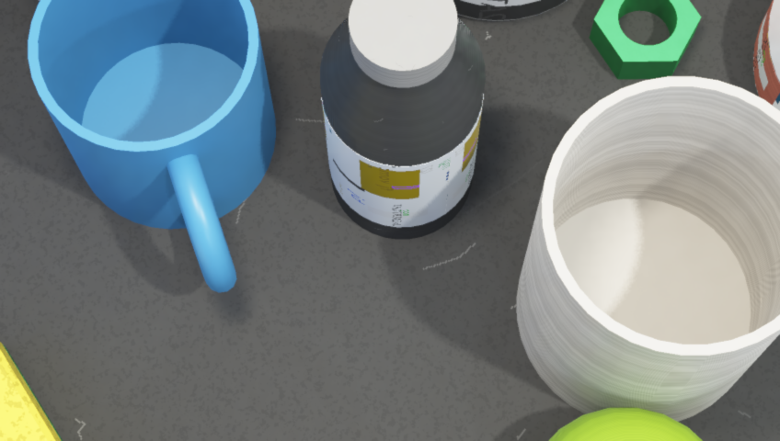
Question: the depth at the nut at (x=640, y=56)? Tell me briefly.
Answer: The camera is 60.4 centimeters from the nut at (x=640, y=56).

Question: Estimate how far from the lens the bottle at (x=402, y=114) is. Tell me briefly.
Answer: The camera is 50.4 centimeters from the bottle at (x=402, y=114).

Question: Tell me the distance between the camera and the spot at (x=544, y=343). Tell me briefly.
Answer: Looks like 55.4 centimeters.

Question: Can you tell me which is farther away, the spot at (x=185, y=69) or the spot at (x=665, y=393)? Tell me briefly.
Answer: The spot at (x=185, y=69) is more distant.

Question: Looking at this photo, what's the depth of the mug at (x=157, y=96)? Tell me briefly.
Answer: It's roughly 61.5 centimeters from the lens.

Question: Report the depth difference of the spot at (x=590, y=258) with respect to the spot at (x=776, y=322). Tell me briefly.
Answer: Approximately 11.6 centimeters.

